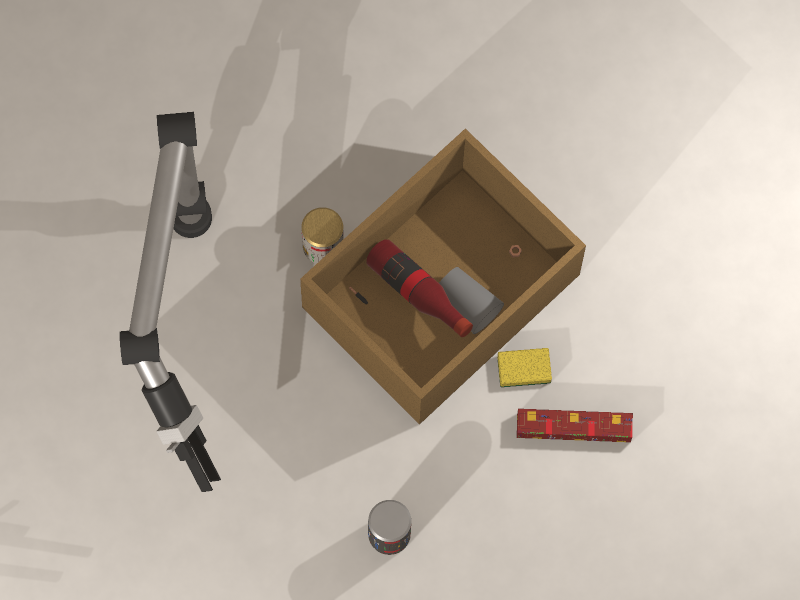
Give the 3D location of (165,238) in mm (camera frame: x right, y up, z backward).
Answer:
(-390, 102, -5216)

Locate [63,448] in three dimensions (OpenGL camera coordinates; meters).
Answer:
(-0.591, -0.261, -5.504)

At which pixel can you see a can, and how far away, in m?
(321,233), 5.510 m

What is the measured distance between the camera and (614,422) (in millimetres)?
5491

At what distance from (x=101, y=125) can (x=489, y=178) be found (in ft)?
2.353

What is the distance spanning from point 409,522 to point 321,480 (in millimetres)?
213

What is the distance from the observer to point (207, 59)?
5.722m

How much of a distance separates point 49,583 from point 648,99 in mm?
1390

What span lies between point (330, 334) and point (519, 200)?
1.350 ft

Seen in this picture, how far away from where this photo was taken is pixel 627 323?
5582mm

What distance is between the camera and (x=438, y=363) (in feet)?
18.221

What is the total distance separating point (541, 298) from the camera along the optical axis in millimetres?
5501

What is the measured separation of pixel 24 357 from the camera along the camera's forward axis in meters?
5.552

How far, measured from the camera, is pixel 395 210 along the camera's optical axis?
18.075ft

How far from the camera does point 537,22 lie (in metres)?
5.750

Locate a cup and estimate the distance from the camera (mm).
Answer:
(471, 299), 5514 mm
